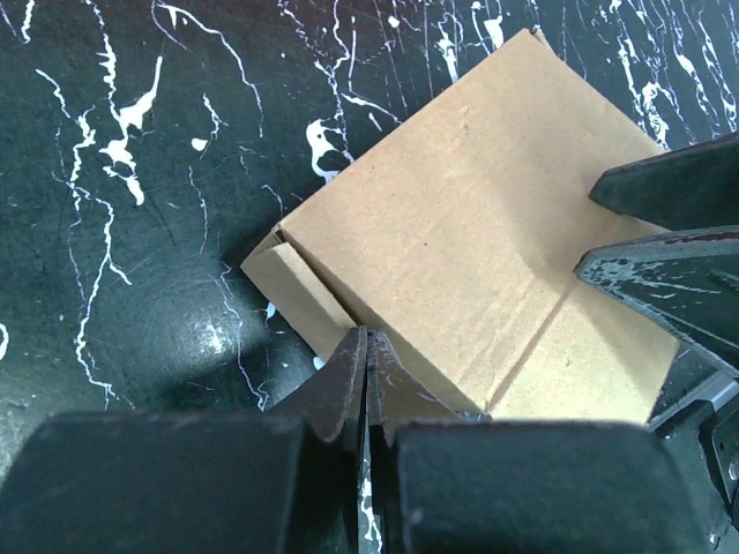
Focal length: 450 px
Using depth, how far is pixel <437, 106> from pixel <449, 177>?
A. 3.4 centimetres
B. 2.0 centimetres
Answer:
A
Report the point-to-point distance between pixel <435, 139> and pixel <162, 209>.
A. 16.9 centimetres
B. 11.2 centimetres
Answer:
B
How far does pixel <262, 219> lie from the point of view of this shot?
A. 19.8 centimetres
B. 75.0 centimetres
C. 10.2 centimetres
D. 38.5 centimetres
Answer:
A
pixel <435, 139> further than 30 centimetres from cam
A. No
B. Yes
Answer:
A
